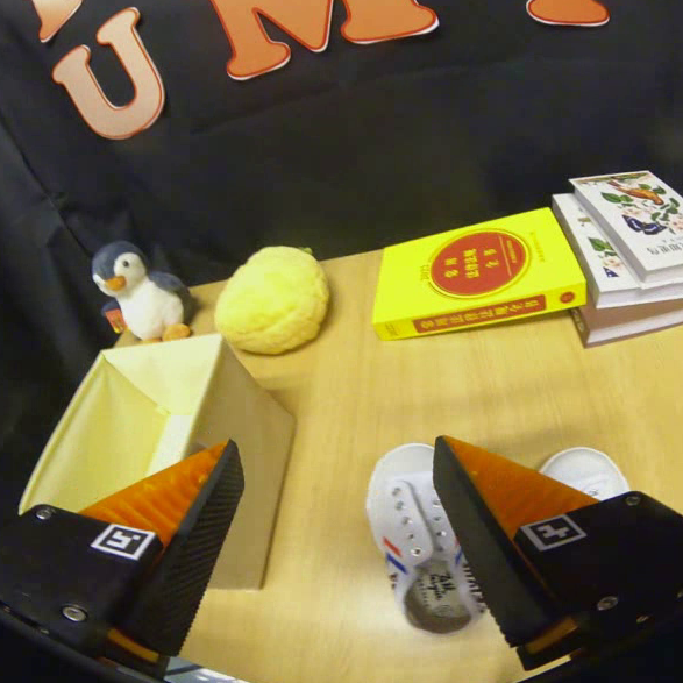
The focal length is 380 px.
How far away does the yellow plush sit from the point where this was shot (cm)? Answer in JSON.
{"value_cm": 47.9}
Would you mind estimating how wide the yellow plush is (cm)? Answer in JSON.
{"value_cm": 14.7}
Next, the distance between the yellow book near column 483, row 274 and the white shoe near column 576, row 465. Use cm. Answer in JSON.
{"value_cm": 27.7}
